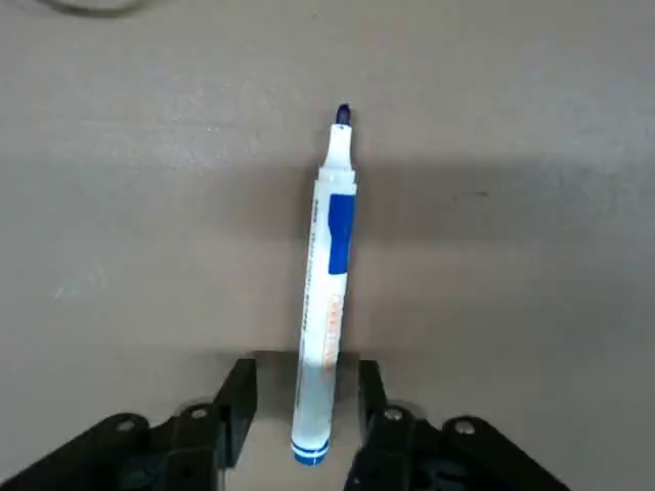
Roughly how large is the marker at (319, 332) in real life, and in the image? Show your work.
Physical size ≈ 13.6 cm
Edge pixels: (306, 464), (344, 104)
Size in the image = √((344 − 306)² + (464 − 104)²) = 362 px
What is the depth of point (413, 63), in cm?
13.9
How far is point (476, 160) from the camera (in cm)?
14.5
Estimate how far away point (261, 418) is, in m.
0.165
